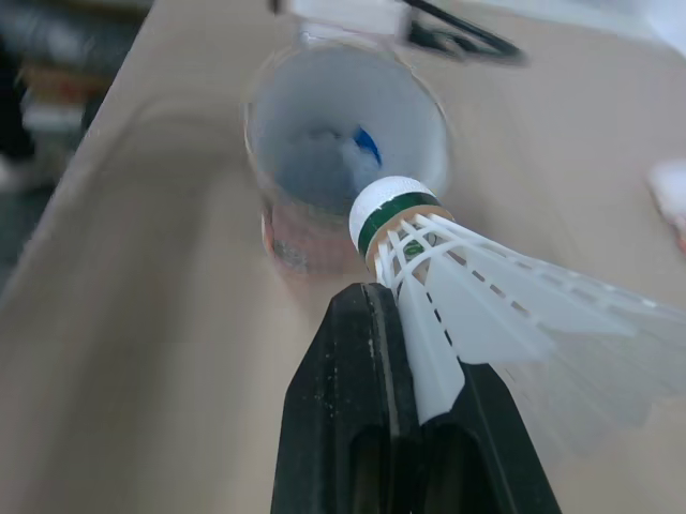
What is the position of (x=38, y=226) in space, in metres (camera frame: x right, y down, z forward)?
(-0.181, -0.019, 0.243)

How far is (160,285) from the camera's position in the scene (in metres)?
0.231

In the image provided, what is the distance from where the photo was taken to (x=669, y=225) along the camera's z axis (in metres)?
0.356

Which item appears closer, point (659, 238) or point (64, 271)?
point (64, 271)

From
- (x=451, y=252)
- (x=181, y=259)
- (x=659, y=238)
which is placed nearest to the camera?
(x=451, y=252)

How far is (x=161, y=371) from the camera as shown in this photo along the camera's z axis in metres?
0.201

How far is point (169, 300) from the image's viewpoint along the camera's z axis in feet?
0.741

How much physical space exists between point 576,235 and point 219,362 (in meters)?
0.278

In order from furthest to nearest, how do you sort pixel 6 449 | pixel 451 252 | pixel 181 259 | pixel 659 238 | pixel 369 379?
pixel 659 238 > pixel 181 259 > pixel 6 449 > pixel 451 252 > pixel 369 379

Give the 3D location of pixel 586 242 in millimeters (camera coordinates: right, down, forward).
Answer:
(186, -12, 321)

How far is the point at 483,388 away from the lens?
0.200ft

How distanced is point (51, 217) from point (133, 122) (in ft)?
0.346

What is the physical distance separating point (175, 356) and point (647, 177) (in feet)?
1.392

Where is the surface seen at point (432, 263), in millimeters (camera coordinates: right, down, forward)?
(17, 1, 83)

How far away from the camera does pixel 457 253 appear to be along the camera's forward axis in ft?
0.281

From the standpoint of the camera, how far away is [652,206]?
1.214 ft

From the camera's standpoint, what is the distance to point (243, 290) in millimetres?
237

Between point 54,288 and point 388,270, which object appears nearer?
point 388,270

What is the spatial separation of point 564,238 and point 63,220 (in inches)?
13.55

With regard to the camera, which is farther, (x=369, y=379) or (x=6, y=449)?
(x=6, y=449)

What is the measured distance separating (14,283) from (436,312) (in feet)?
0.786

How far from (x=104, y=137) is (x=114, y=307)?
15.1 centimetres

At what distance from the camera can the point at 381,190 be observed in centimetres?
10.8
